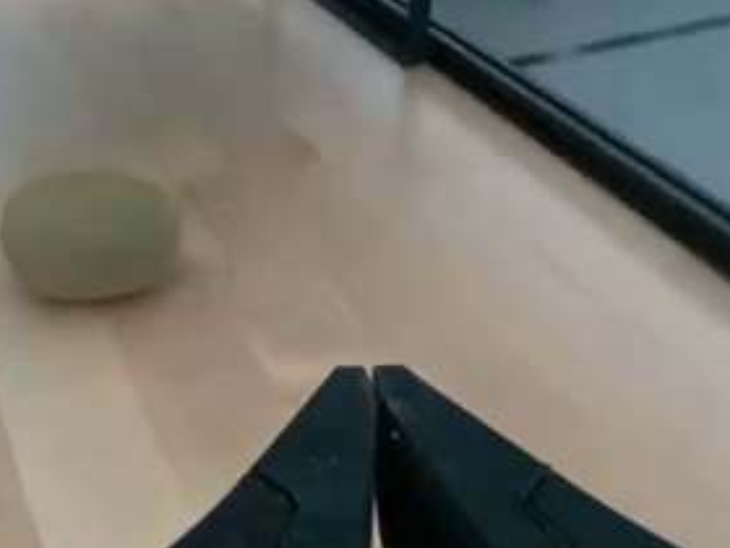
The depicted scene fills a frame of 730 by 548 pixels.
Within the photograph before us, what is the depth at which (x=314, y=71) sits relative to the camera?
514 millimetres

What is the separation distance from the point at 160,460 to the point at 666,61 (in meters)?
2.683

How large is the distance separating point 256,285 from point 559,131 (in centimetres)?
19.4

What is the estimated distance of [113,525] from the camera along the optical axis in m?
0.258

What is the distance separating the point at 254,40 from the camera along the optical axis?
0.547m

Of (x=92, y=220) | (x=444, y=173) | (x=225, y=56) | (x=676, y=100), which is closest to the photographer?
(x=92, y=220)

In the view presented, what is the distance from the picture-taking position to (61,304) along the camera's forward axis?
13.15 inches

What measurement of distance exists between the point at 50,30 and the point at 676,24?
2.727m

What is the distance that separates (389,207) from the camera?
1.331ft

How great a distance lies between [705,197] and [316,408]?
35.2cm

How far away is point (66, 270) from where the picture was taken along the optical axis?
1.048ft

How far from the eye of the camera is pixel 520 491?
72mm

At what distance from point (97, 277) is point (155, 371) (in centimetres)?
4.6

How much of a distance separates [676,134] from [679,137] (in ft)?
0.050

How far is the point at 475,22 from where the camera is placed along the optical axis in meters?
2.797

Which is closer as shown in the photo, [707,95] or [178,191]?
[178,191]

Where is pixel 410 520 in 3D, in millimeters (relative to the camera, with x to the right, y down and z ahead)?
(4, 24, 84)

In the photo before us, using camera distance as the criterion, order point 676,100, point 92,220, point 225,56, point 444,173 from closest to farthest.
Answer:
point 92,220, point 444,173, point 225,56, point 676,100

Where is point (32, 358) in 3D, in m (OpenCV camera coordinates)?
(-0.127, 0.032, 0.310)

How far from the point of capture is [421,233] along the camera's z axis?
39.0cm

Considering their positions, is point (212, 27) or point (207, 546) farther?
point (212, 27)

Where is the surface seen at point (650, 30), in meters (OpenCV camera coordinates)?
(0.929, -0.804, 2.845)

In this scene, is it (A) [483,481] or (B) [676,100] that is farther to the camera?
(B) [676,100]
